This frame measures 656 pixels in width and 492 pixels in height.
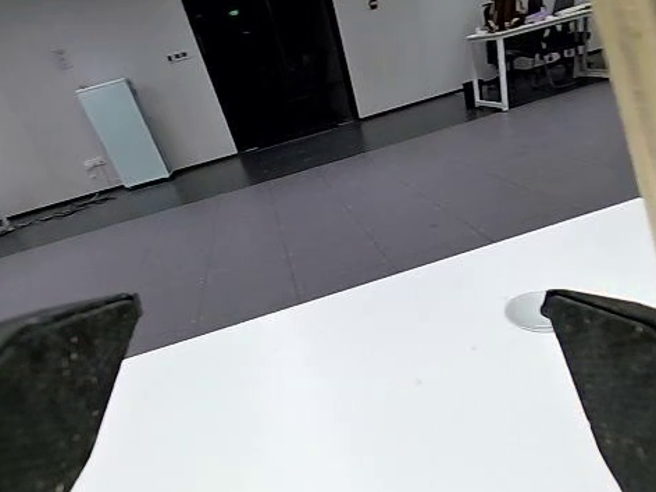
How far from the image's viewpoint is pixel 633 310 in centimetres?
6.7

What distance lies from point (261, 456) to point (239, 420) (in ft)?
0.176

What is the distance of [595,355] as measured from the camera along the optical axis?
0.073 m

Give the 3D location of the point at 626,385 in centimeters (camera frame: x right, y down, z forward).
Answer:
(5.0, 2.3, 6.5)

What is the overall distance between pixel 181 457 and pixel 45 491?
0.297m

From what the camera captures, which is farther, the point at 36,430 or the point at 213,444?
the point at 213,444

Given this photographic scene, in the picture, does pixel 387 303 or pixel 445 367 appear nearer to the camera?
pixel 445 367

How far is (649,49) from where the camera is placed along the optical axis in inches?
7.35

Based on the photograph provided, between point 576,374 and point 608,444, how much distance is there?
1.4cm

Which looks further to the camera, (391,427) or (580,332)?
(391,427)

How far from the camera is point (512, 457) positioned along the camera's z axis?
0.242 metres

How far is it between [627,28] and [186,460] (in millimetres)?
385

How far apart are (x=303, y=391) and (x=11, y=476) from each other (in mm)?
316

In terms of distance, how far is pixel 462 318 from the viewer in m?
0.399

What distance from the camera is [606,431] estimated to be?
0.231ft

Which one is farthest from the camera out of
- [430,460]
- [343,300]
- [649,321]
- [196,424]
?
[343,300]

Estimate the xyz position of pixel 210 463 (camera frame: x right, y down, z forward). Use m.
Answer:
(-0.089, 0.164, 0.312)

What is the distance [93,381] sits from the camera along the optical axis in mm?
82

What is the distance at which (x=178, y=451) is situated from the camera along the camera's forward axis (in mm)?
335

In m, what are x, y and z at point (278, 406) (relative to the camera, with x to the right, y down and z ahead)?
(-0.042, 0.138, 0.353)

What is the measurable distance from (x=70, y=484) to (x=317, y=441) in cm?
25.5

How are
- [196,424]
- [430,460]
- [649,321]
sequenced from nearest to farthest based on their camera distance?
1. [649,321]
2. [430,460]
3. [196,424]

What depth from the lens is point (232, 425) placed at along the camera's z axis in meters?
0.345
